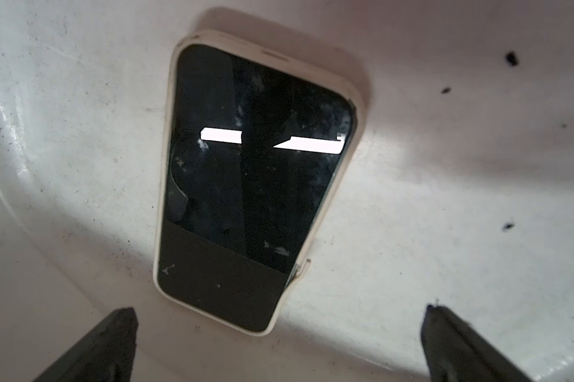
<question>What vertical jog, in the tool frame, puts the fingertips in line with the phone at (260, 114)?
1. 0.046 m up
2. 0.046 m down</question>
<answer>1. 0.046 m up</answer>
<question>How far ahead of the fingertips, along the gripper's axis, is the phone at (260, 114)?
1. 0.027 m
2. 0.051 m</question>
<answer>2. 0.051 m</answer>
